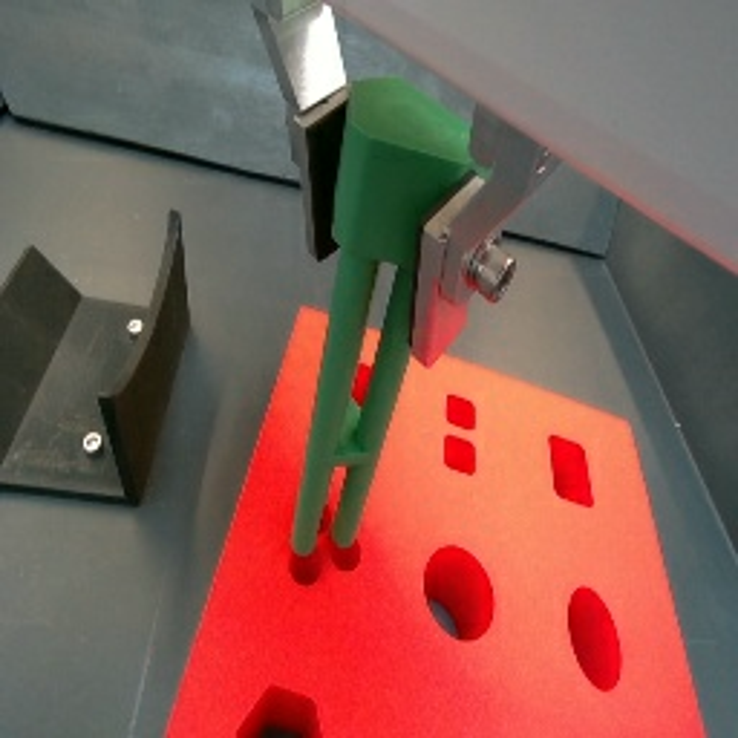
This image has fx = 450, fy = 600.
Prompt: Tell me the distance from the viewpoint to the point at x=566, y=200.
Response: Close to 49.3 centimeters.

Prompt: Estimate how far from the lens the point at x=211, y=699 is.
Response: 17.5 centimeters from the camera.

Prompt: Which would the camera see as farther away: the point at x=514, y=627 or the point at x=552, y=350?
Response: It's the point at x=552, y=350.

Prompt: how far is the point at x=552, y=350 from the point at x=128, y=658 in real life
Response: Around 36.2 centimeters, point to point.

